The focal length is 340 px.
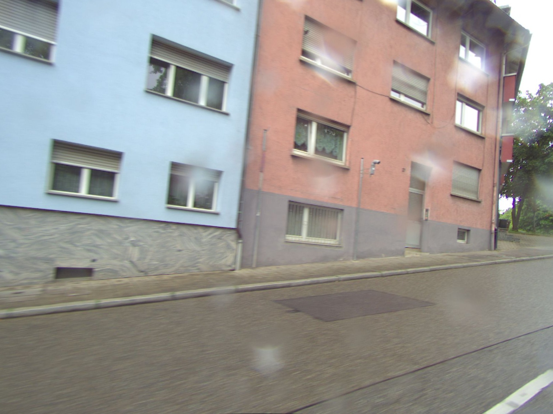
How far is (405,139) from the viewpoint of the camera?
12.7m

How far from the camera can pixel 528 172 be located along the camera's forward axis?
27831mm

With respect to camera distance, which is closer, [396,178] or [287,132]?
[287,132]

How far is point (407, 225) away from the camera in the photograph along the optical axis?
43.3 ft

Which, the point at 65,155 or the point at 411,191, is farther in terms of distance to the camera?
the point at 411,191

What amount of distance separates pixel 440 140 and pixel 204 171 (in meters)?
10.1

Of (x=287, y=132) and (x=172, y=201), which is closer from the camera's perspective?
(x=172, y=201)

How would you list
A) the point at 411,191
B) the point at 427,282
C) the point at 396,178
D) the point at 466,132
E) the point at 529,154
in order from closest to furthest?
the point at 427,282 < the point at 396,178 < the point at 411,191 < the point at 466,132 < the point at 529,154

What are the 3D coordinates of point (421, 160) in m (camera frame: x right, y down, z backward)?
(5.55, -1.70, -13.24)

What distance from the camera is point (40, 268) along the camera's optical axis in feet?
21.7

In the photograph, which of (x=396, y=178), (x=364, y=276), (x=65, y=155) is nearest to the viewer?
(x=65, y=155)

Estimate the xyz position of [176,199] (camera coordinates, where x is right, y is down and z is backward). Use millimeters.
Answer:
(-2503, -180, -8378)

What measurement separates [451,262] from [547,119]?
23957mm

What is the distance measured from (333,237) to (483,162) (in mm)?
9107

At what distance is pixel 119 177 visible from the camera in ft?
23.9

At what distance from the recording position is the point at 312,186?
10369mm

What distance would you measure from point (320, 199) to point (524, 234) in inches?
751

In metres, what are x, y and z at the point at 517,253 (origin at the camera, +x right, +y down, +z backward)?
(9.36, 1.74, -13.56)

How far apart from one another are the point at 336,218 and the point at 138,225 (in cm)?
611

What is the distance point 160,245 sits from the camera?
7826mm

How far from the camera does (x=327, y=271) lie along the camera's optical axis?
857cm

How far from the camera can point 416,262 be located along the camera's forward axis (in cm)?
1042

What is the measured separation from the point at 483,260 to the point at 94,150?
12454mm
